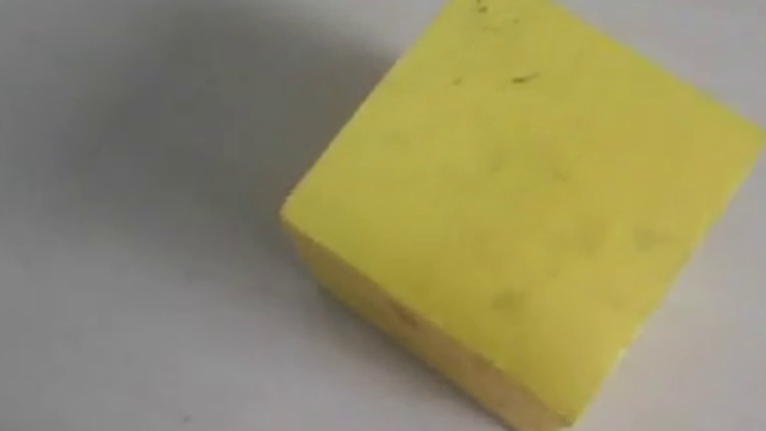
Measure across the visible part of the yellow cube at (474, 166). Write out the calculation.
Real size ~ 5.7 cm
Edge pixels: (372, 95), (661, 296)
Size in pixels = sqrt((661 - 372)**2 + (296 - 95)**2) = 352 px
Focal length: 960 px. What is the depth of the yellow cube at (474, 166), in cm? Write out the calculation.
Distance = focal length * real size / size in pixels = 960 * 5.7 / 352 = 15.5 cm
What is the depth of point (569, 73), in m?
0.16
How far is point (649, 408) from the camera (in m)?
0.20
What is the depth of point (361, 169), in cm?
15.8
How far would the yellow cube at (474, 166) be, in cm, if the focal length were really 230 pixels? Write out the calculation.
Distance = focal length * real size / size in pixels = 230 * 5.7 / 352 = 3.7 cm
